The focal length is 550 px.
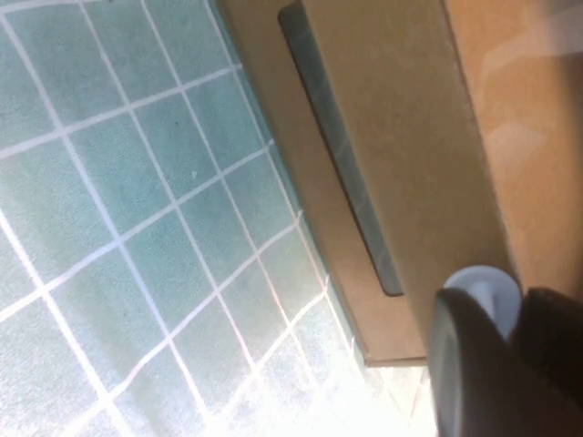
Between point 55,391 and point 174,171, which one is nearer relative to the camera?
point 55,391

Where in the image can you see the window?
(342,155)

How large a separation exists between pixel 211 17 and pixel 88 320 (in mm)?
187

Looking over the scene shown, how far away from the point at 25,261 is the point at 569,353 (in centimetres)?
17.4

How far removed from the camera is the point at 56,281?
8.07 inches

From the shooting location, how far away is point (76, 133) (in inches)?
8.88

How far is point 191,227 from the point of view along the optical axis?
268 mm

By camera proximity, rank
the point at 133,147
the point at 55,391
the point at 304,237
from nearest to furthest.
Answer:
the point at 55,391
the point at 133,147
the point at 304,237

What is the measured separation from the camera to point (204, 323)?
261 millimetres

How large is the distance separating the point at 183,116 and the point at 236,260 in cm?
7.9

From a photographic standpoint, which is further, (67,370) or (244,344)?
(244,344)

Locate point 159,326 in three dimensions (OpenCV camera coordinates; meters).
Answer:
(-0.054, 0.044, 0.239)

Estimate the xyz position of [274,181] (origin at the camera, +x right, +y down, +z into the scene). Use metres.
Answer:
(-0.006, -0.026, 0.333)

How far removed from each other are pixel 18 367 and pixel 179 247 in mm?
90

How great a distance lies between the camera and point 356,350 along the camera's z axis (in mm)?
368

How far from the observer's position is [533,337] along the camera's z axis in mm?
109

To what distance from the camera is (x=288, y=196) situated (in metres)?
0.341

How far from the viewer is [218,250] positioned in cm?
27.9
